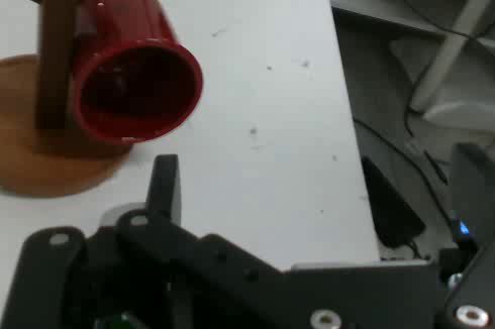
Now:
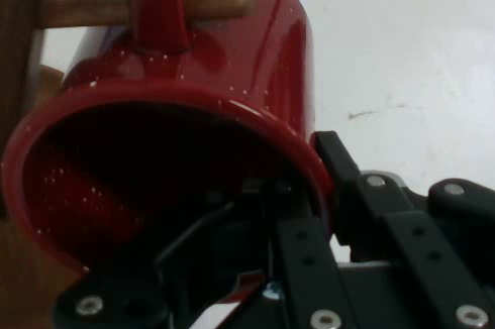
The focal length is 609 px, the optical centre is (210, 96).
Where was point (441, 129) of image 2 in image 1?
[265, 28]
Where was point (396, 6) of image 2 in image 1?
out of view
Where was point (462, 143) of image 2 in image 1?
[278, 32]
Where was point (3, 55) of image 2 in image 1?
[67, 22]
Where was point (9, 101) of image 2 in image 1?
[70, 46]
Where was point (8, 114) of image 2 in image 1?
[69, 54]
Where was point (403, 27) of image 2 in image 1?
out of view
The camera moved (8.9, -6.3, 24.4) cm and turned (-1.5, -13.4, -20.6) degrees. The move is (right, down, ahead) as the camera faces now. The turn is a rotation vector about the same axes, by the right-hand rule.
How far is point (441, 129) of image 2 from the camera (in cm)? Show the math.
Same point in image 1: (265, 28)
Lens distortion: small
Without the rotation = (265, 28) rotated by (1.5, 13.4, 20.6) degrees = (437, 59)
Disparity in y = 59 − 129 = -70 px
Pixels from centre = 59 − 96 = -37 px
Depth = (focal length × move down − pixels from centre × move ahead) ÷ disparity = (609 × (-6.3) − (-37) × 24.4) ÷ (-70) = (-3836.7 − (-902.8)) ÷ (-70) = -2933.9 ÷ (-70) = 41.9 cm
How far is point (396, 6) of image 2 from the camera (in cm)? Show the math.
Same point in image 1: out of view, so can't triangulate
Depth by eye ≈ 49.4 cm
